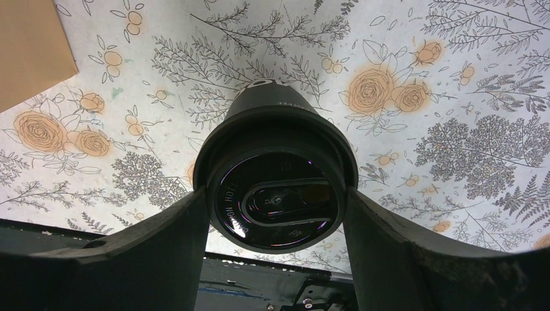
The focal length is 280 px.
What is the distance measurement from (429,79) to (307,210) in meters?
0.186

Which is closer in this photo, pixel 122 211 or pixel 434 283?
pixel 434 283

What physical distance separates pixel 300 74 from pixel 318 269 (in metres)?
0.259

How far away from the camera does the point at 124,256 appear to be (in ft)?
0.220

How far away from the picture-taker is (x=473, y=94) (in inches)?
10.24

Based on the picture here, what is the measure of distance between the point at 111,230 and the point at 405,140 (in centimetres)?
32.8

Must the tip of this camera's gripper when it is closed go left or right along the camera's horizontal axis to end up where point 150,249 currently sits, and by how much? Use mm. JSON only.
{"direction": "left", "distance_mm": 36}

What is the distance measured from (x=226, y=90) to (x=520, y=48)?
0.847 ft

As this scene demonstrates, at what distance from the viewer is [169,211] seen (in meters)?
0.109

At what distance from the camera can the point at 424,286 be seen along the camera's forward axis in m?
0.066

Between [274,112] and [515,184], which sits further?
[515,184]

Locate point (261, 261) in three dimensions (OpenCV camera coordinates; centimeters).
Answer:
(-2.0, 13.0, 35.5)

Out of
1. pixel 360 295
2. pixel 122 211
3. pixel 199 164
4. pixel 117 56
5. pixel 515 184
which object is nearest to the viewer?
pixel 360 295

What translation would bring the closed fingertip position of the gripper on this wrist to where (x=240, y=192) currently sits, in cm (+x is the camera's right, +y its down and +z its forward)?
(-1.8, -0.2, -1.1)

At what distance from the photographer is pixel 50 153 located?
25.5 cm

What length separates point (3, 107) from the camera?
0.153 metres

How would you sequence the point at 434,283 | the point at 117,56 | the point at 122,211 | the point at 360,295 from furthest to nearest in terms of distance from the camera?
the point at 122,211
the point at 117,56
the point at 360,295
the point at 434,283

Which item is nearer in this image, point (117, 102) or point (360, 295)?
point (360, 295)

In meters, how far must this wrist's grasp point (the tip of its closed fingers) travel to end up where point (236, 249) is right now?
0.215

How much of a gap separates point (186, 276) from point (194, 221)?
0.072 feet

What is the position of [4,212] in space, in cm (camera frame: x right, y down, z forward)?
(-27.8, 5.4, 28.2)

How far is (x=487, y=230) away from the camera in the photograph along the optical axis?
36.3cm

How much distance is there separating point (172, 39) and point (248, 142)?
0.453 ft

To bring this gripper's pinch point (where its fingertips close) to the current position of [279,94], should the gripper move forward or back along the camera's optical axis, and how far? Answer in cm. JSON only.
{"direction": "forward", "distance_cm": 2.8}

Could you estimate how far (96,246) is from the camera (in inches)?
2.96

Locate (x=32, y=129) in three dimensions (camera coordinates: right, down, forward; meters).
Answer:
(-0.213, -0.026, 0.241)

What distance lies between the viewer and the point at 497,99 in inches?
10.45
